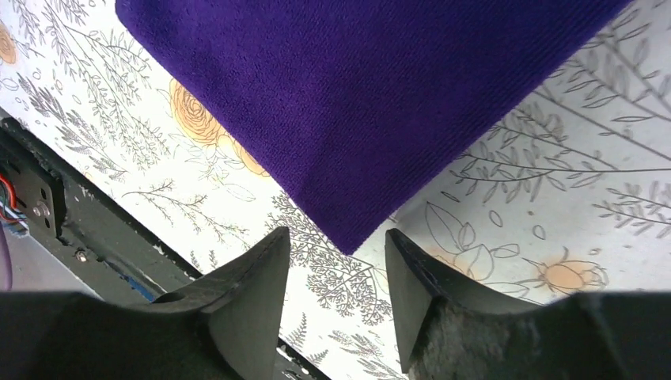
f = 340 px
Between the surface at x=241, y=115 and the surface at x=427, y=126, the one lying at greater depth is the surface at x=241, y=115.
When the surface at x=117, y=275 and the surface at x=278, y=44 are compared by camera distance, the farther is the surface at x=117, y=275.
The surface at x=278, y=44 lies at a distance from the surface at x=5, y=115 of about 29 cm.
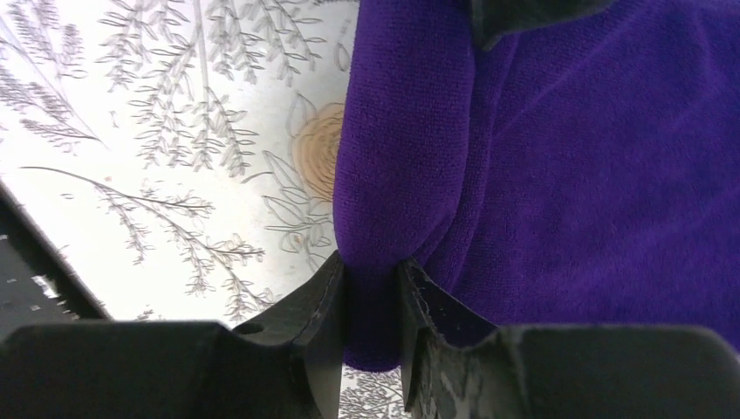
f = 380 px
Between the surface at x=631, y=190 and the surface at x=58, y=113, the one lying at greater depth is the surface at x=631, y=190.
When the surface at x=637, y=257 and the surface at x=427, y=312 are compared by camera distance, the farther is the surface at x=637, y=257.
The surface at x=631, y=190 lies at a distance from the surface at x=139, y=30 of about 20 cm.
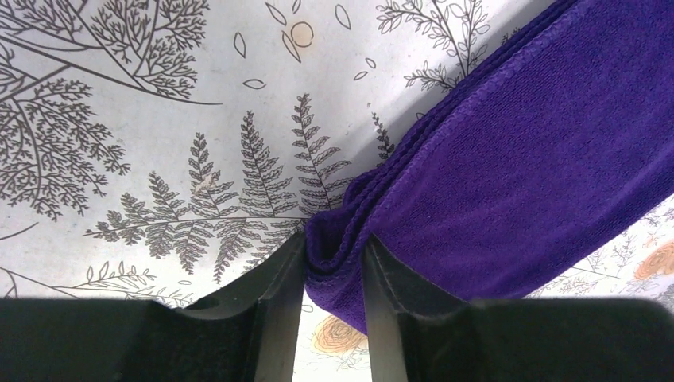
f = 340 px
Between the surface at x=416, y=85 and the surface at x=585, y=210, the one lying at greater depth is the surface at x=585, y=210.
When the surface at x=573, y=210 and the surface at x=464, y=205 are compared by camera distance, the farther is the surface at x=573, y=210.
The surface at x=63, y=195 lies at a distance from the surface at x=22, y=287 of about 4 cm.
